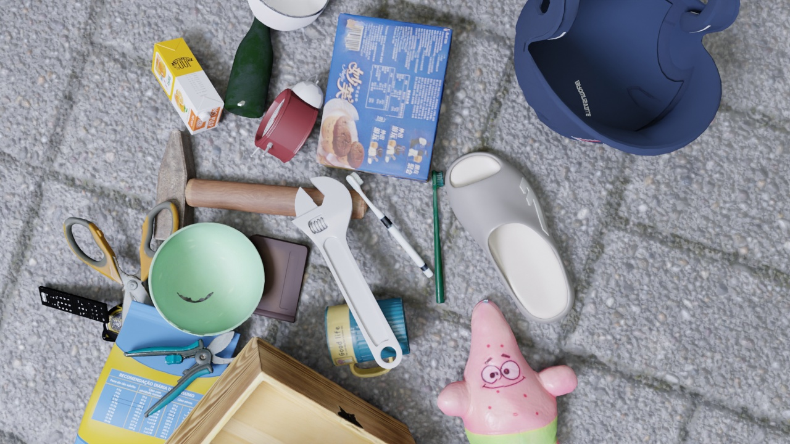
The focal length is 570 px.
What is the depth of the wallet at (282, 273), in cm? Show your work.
Opposite edges: (278, 239), (278, 319)
Physical size across the line of sight: about 11.7 cm
Apparent size = 319 - 239 = 80 px
Distance = focal length * physical size / apparent size = 570 * 11.7 / 80 = 83.4 cm
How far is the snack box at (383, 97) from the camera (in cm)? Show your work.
Opposite edges: (397, 21), (372, 173)
Physical size across the line of sight: about 21.3 cm
Apparent size = sqrt((397 - 372)^2 + (173 - 21)^2) = 154 px
Distance = focal length * physical size / apparent size = 570 * 21.3 / 154 = 78.8 cm
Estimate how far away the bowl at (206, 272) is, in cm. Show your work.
Opposite edges: (148, 279), (264, 279)
Physical size across the line of sight: about 15.9 cm
Apparent size = 264 - 148 = 116 px
Distance = focal length * physical size / apparent size = 570 * 15.9 / 116 = 78.1 cm
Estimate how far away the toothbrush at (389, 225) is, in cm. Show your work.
Opposite edges: (349, 174), (432, 277)
Physical size across the line of sight: about 18.5 cm
Apparent size = sqrt((432 - 349)^2 + (277 - 174)^2) = 132 px
Distance = focal length * physical size / apparent size = 570 * 18.5 / 132 = 79.9 cm
